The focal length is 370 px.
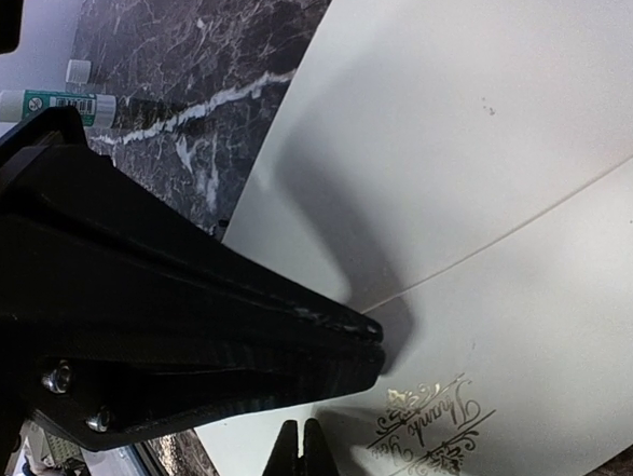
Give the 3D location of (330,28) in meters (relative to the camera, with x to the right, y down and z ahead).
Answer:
(0.004, -0.053, 0.084)

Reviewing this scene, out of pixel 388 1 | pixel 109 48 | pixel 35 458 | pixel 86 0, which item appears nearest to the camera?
pixel 388 1

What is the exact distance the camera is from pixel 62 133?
8.6cm

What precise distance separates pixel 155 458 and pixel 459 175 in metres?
0.26

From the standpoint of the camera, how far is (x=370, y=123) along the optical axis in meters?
0.08

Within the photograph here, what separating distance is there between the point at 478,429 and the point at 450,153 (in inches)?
2.09

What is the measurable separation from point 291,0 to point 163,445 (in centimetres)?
23.7

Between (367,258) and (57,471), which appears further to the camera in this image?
(57,471)

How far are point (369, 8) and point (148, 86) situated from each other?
0.14 meters

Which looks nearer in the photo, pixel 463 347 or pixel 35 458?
pixel 463 347

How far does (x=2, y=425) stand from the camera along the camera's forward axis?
2.12 inches

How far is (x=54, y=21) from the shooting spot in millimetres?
380

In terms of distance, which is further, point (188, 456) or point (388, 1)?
point (188, 456)

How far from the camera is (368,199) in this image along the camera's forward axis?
0.08 m

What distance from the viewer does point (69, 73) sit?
0.28 m

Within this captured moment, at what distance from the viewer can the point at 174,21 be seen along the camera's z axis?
0.492ft

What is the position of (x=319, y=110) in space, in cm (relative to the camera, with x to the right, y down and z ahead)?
(0.1, -3.1, 8.7)

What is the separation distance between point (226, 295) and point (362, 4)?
2.84 inches

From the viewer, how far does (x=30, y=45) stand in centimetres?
37.5

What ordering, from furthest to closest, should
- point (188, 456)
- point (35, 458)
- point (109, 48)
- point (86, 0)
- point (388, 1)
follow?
point (35, 458) → point (86, 0) → point (109, 48) → point (188, 456) → point (388, 1)

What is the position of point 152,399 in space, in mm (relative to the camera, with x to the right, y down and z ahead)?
(-38, 38, 75)

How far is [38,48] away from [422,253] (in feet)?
1.96

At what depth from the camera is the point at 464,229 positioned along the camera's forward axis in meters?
0.06
